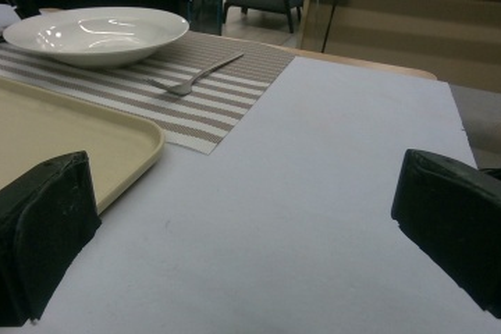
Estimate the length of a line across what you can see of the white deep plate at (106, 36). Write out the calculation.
True size ≈ 18.6 cm
Opposite edges: (12, 43), (185, 31)
Size in the image = √((185 − 12)² + (43 − 31)²) = 173 px
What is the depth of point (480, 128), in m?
1.701
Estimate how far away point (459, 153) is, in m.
0.240
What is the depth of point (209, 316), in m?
0.135
